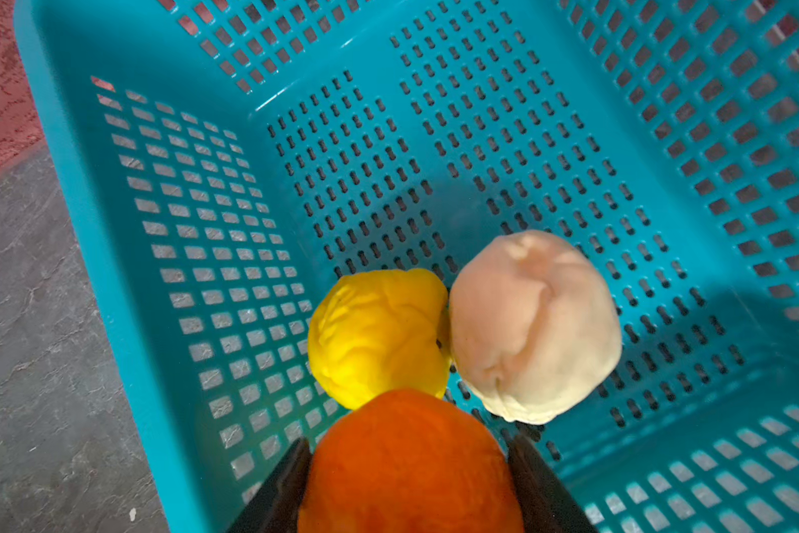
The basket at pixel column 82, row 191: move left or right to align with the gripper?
right
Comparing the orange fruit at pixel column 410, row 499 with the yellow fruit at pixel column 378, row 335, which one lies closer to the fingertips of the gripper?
the orange fruit
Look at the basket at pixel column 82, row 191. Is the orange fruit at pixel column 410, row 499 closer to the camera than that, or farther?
closer
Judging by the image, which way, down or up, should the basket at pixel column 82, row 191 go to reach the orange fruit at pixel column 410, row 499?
down
